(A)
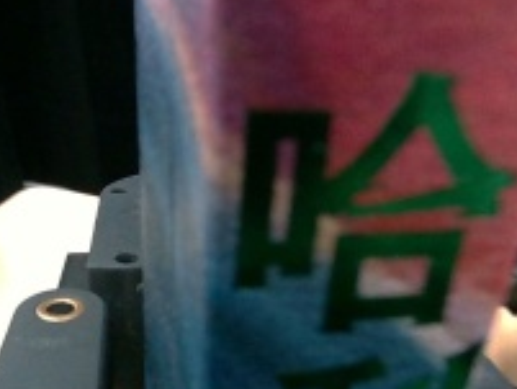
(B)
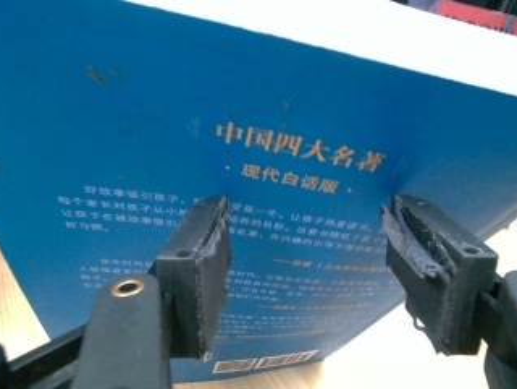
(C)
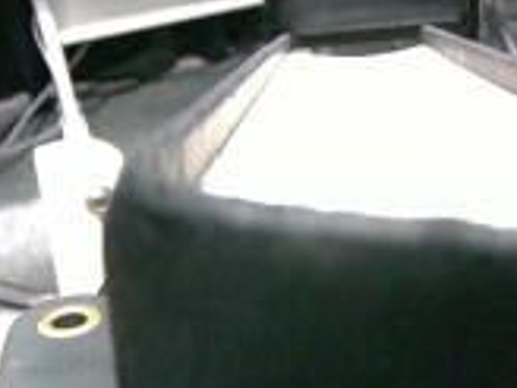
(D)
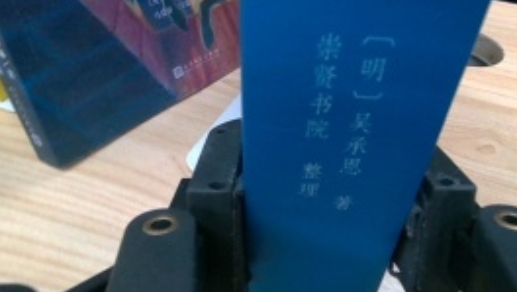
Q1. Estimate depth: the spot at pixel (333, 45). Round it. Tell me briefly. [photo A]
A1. I'd estimate 3 cm.

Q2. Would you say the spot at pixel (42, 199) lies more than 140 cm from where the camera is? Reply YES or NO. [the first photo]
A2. NO

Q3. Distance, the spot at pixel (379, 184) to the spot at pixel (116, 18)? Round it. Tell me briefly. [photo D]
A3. Just about 15 cm.

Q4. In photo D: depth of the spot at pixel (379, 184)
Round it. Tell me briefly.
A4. Around 7 cm.

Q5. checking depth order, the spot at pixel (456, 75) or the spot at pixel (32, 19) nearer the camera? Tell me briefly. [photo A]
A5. It looks like the spot at pixel (456, 75) is nearer.

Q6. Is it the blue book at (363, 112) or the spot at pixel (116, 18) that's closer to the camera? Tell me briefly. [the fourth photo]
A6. the blue book at (363, 112)

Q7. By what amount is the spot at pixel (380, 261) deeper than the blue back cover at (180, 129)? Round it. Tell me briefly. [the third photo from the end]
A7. About 5 cm further away.

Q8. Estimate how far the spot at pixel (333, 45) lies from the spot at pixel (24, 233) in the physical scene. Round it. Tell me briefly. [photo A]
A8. About 55 cm apart.

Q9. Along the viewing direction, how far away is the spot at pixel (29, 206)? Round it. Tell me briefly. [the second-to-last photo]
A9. Depth: 159 cm.

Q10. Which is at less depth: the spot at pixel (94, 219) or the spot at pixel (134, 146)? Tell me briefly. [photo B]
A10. The spot at pixel (134, 146) is in front.

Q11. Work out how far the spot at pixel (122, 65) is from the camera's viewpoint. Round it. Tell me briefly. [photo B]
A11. I'd estimate 8 cm.

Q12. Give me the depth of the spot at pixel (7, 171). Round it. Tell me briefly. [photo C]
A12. It's 172 cm away.

